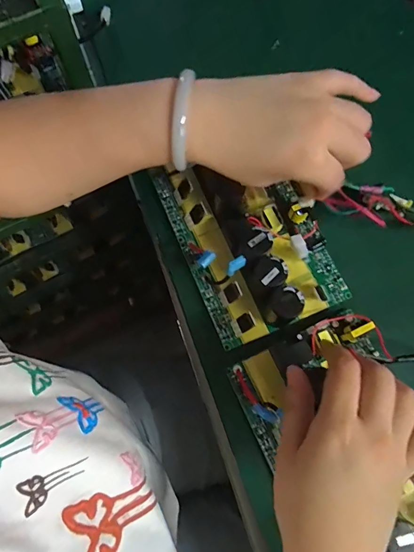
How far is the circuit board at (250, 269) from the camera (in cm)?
37.7
